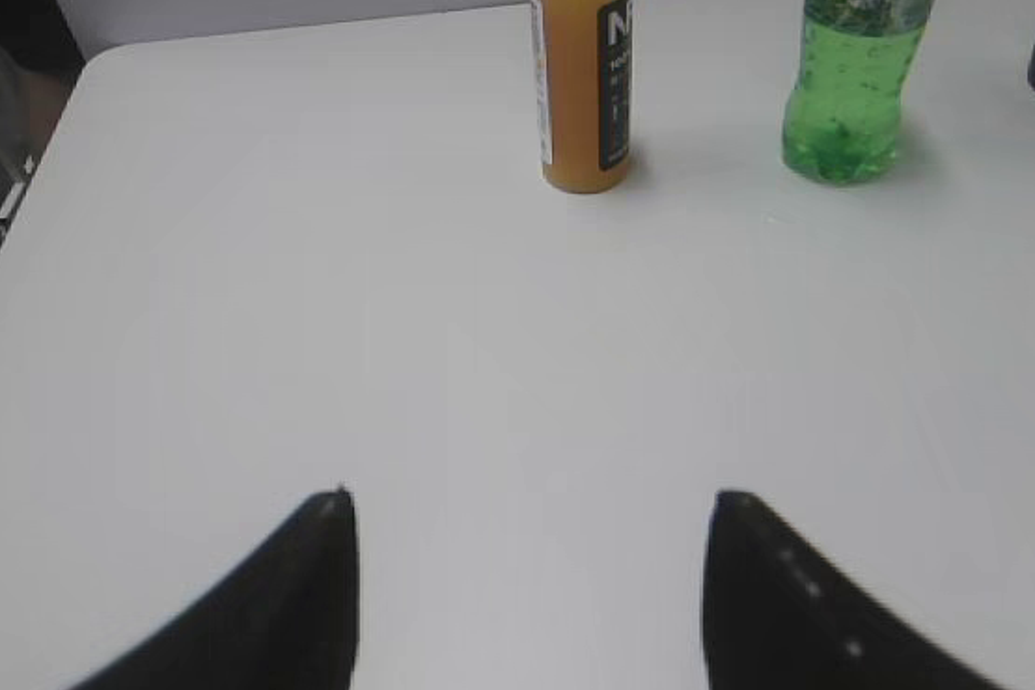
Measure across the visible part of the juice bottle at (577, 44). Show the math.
True span ≈ 4.6 cm
Endpoints: (532, 44), (631, 44)
Span in the image = 631 - 532 = 99 px
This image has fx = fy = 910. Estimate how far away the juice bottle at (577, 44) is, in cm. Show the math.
Distance from the camera = focal length × true span / span in the image = 910 × 4.6 / 99 = 42.3 cm
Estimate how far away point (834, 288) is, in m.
0.425
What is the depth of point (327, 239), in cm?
46.4
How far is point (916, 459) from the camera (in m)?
0.359
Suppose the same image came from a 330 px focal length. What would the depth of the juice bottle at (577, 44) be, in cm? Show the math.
Distance from the camera = focal length × true span / span in the image = 330 × 4.6 / 99 = 15.3 cm
